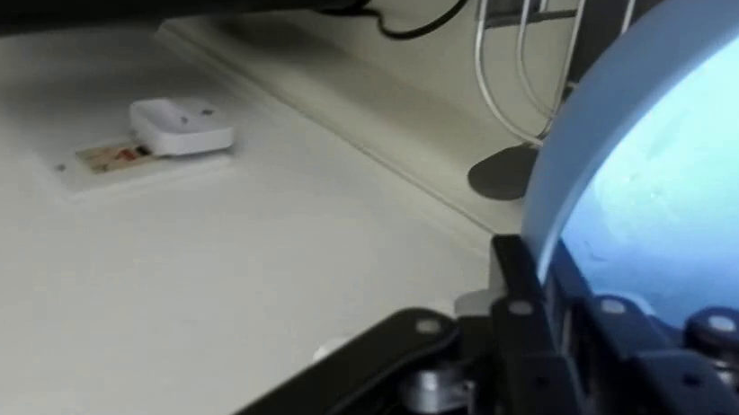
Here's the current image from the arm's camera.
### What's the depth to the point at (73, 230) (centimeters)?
39.9 cm

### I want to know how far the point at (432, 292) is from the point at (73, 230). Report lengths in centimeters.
21.4 cm

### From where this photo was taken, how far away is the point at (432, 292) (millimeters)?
393 mm

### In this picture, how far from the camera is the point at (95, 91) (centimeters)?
55.7 cm

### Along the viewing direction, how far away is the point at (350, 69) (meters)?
0.594 m

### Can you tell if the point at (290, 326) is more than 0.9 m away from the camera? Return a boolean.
False

